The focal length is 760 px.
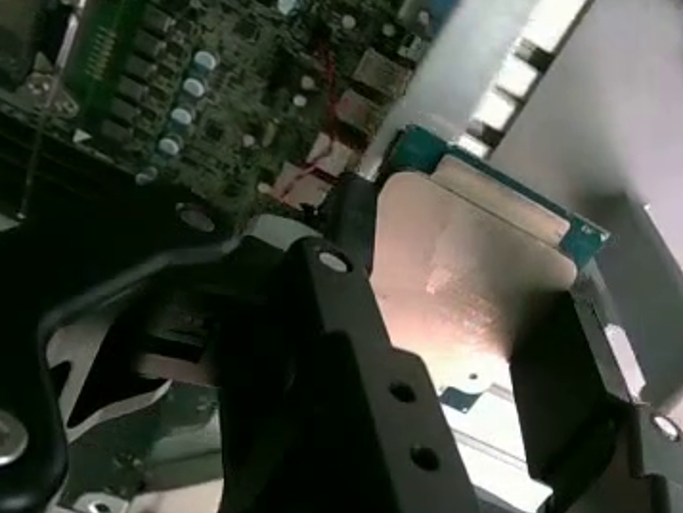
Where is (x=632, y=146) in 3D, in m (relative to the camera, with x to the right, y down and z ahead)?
(0.132, -0.050, 0.339)

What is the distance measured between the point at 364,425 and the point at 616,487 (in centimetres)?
4.7

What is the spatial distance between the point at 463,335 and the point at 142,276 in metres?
0.08

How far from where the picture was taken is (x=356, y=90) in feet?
1.01

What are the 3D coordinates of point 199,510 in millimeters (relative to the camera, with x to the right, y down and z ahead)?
(-44, 80, 237)

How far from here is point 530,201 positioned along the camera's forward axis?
0.14 metres

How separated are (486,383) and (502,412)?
276mm

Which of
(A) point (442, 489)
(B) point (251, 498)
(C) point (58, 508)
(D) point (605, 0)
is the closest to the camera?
(A) point (442, 489)

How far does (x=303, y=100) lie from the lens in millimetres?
315

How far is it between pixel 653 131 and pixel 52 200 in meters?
0.27

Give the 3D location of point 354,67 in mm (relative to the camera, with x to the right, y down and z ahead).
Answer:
(6, -75, 311)

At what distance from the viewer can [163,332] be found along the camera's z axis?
10.7 centimetres

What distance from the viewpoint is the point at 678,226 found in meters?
0.35

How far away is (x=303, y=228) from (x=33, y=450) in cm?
6.9

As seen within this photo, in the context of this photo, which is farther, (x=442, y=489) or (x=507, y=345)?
(x=507, y=345)

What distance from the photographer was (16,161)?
13.72 inches

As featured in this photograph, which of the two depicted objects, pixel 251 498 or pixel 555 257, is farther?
pixel 555 257

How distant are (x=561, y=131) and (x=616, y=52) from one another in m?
0.04

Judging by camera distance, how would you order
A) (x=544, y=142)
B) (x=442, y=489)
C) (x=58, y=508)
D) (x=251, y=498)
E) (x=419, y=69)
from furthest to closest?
1. (x=544, y=142)
2. (x=58, y=508)
3. (x=419, y=69)
4. (x=251, y=498)
5. (x=442, y=489)

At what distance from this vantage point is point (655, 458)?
0.10m

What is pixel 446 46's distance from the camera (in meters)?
0.16

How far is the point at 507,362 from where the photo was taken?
15.5 cm

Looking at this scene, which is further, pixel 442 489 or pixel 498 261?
pixel 498 261
